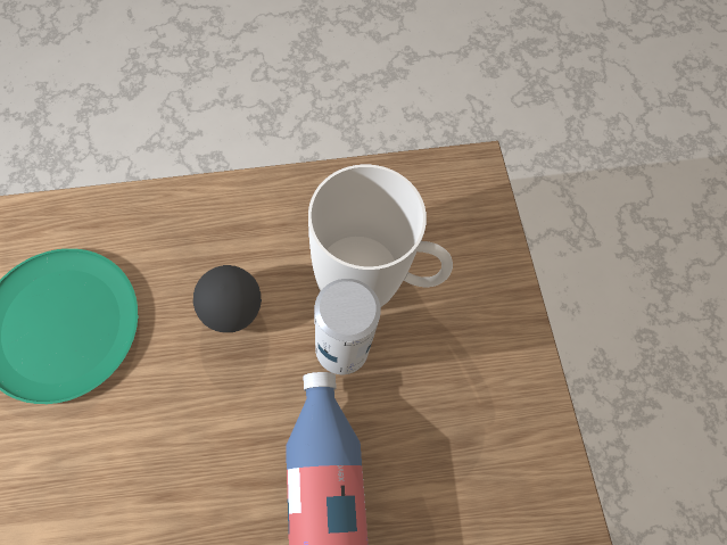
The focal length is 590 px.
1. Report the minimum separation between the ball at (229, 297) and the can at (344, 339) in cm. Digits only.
6
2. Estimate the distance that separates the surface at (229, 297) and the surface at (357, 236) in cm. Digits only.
17
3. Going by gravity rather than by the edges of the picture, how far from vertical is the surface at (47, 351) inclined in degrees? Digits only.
90
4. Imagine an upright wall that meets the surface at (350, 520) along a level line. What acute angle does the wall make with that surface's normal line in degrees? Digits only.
36
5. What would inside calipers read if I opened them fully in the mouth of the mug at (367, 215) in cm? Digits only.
9
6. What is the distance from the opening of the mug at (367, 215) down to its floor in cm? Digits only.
13
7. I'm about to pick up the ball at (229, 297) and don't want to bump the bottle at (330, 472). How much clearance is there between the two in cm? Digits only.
7
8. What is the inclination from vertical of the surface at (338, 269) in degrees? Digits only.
0
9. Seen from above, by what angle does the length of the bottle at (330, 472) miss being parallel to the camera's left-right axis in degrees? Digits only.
85
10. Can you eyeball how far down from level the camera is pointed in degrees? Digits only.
68
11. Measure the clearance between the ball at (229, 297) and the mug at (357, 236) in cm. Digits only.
6
